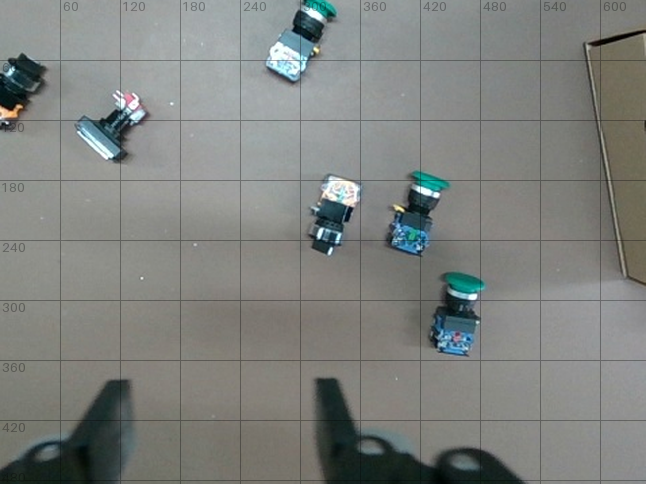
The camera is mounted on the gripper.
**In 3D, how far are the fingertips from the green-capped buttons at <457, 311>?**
Measured from the fingertips, the green-capped buttons at <457, 311> is 16.3in away.

